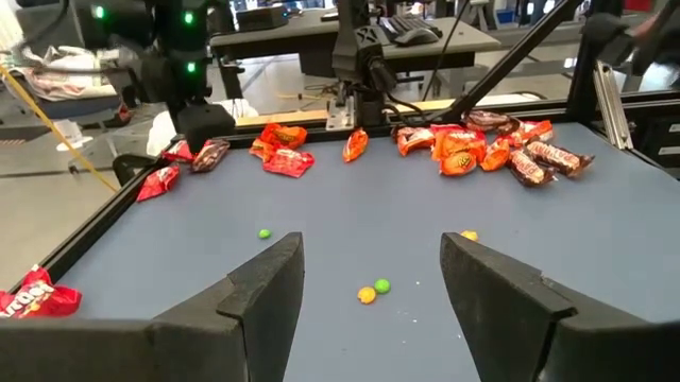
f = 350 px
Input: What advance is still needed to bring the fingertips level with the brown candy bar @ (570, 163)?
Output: approximately 33.5 cm
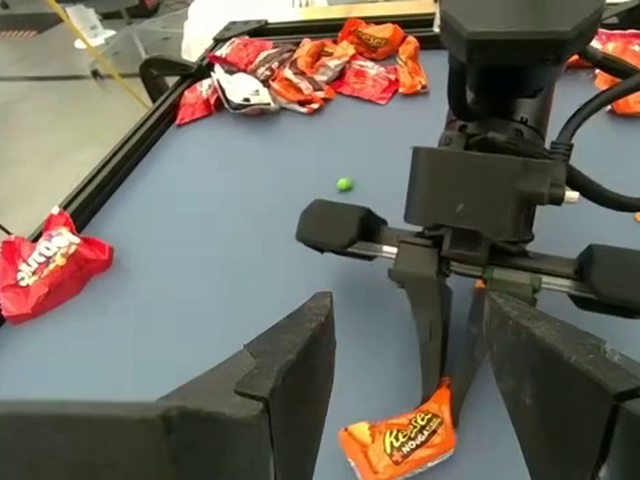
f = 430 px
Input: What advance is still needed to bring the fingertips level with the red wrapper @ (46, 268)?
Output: approximately 18.3 cm
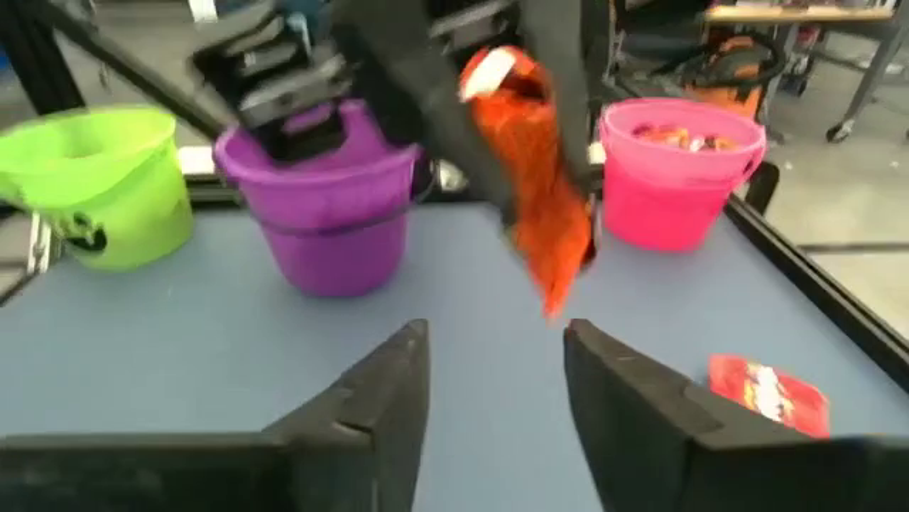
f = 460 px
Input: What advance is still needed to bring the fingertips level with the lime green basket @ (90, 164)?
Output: approximately 28.3 cm
